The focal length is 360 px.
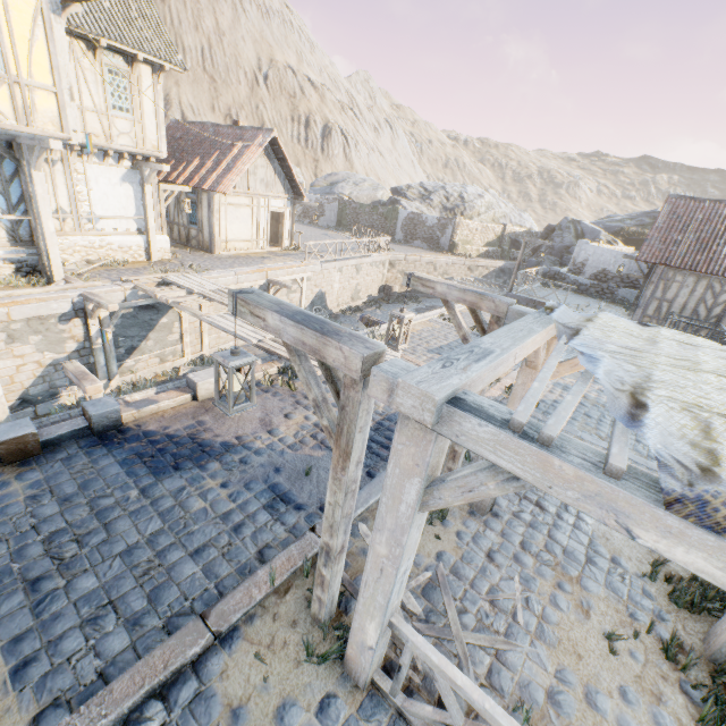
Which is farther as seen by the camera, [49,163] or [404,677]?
[49,163]

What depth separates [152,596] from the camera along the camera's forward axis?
3.62m

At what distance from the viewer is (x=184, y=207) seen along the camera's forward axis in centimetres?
1659

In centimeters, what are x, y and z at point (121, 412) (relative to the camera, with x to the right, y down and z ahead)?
(-389, 80, 586)

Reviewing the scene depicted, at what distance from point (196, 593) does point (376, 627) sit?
202 centimetres

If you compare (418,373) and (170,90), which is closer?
(418,373)

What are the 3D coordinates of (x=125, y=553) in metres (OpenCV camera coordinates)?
(-2.60, 2.08, 3.97)

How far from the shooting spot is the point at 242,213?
18.9 metres

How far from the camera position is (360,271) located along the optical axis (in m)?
24.5

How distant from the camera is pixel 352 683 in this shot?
10.5ft

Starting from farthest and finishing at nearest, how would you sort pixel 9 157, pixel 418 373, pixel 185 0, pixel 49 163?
1. pixel 185 0
2. pixel 49 163
3. pixel 9 157
4. pixel 418 373

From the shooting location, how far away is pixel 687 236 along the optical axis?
661 inches

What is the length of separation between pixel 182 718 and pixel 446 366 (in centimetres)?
344

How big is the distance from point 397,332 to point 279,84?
78.6m

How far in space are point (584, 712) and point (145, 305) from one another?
552 inches

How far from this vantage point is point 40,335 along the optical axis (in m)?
10.0

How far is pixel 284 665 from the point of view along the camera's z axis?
128 inches

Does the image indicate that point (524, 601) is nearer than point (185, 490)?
Yes

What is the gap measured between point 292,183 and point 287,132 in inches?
1936

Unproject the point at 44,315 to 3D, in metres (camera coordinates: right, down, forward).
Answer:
(-8.75, -1.29, 9.98)

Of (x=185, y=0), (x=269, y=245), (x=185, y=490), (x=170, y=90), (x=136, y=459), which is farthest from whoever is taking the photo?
(x=185, y=0)

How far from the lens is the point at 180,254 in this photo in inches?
679

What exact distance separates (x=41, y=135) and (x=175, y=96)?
59367 millimetres
